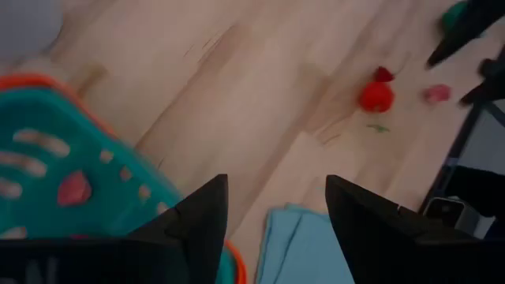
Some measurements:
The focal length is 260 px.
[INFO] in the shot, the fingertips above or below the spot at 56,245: Above.
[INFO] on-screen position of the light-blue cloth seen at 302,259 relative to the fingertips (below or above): Below.
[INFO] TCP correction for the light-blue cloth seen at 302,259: Right 1.7 in, then down 6.4 in.
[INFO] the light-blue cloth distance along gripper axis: 5.0 in.
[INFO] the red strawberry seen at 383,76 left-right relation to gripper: Right.
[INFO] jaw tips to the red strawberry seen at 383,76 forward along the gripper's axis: 9.4 in.
